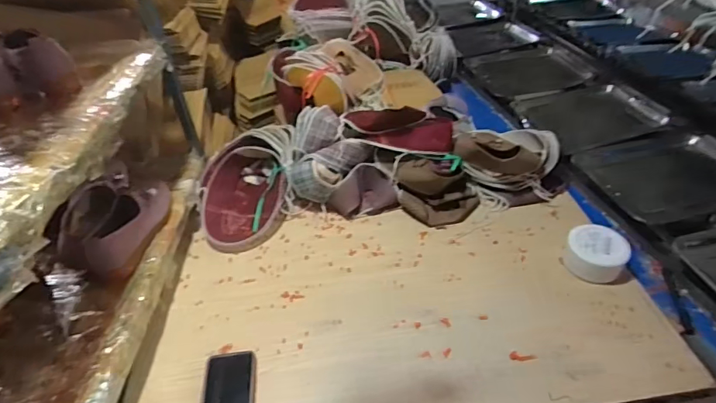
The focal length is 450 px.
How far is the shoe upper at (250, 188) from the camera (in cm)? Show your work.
Edges: (246, 131), (245, 250)
Actual size ~ 26.1 cm
Apparent size = sqrt((246 - 245)**2 + (250 - 131)**2) = 119 px
Depth = focal length * actual size / apparent size = 450 * 26.1 / 119 = 98.7 cm
